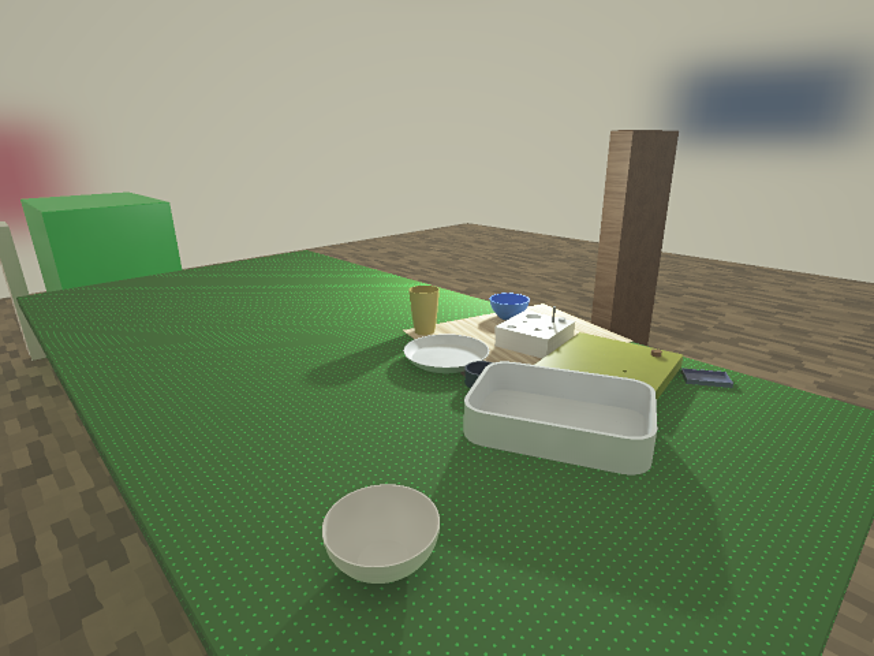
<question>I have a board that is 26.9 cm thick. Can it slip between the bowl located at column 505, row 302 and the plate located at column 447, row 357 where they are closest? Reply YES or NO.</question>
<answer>NO</answer>
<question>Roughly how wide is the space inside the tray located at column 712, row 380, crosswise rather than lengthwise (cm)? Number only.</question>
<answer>4.7</answer>
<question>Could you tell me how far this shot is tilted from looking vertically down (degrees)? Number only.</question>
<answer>70</answer>
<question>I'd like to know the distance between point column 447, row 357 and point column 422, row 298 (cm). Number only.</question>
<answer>16.8</answer>
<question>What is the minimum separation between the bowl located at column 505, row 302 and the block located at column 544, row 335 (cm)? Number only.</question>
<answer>3.8</answer>
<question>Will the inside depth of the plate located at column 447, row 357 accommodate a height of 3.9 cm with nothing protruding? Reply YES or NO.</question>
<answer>NO</answer>
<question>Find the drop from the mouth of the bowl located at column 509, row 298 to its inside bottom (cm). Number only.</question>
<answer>4.6</answer>
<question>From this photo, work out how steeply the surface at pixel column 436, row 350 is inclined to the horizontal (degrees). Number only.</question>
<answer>2</answer>
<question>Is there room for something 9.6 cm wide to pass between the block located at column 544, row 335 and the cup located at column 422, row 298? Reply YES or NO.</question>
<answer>YES</answer>
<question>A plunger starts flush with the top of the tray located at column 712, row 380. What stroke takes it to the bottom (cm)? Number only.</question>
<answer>0.8</answer>
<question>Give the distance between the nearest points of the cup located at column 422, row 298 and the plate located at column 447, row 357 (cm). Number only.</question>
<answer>5.8</answer>
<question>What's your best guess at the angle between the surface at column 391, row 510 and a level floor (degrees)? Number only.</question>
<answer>55</answer>
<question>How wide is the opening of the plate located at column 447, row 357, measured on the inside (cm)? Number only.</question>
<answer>17.2</answer>
